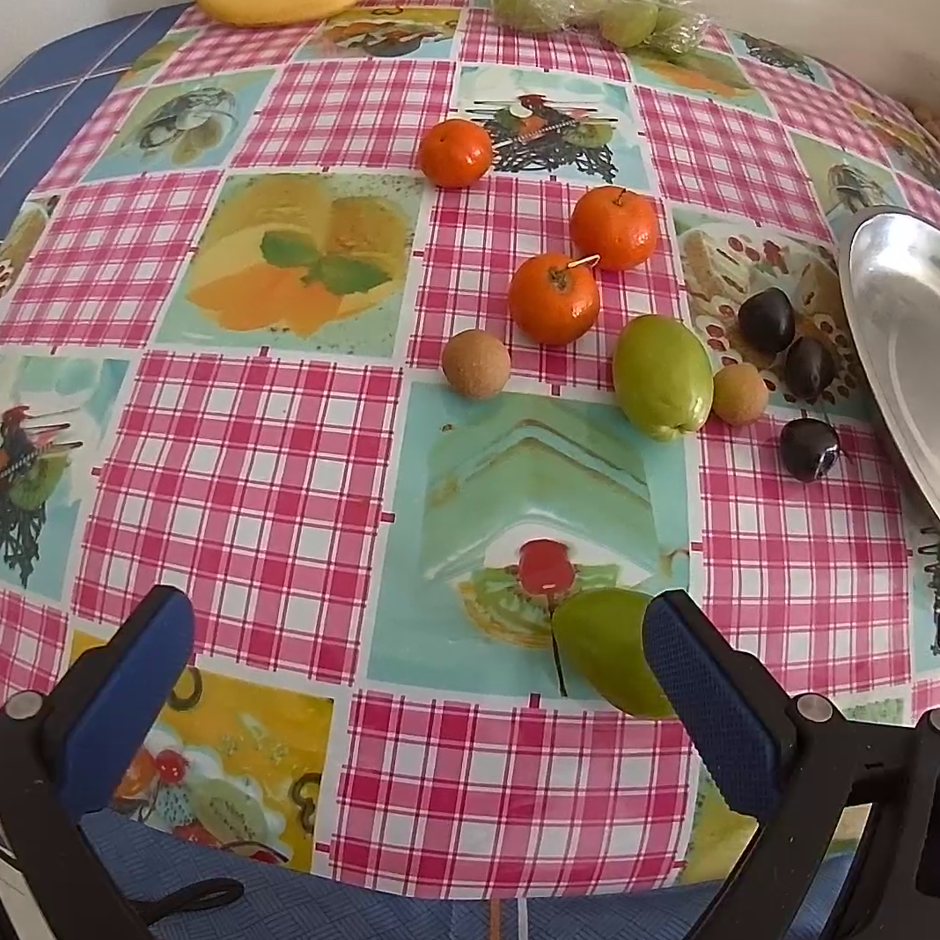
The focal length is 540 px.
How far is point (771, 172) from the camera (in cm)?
26.7
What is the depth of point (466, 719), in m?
0.163
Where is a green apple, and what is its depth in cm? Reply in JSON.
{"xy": [661, 370], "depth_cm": 17.8}
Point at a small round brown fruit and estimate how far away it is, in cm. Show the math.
Location: (475, 362)
Edge pixels: (441, 363), (510, 363)
Span in pixels = 510 - 441 = 69 px
True span ≈ 2.5 cm
Distance = focal length × true span / span in pixels = 540 × 2.5 / 69 = 19.6 cm
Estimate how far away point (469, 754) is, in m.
0.158
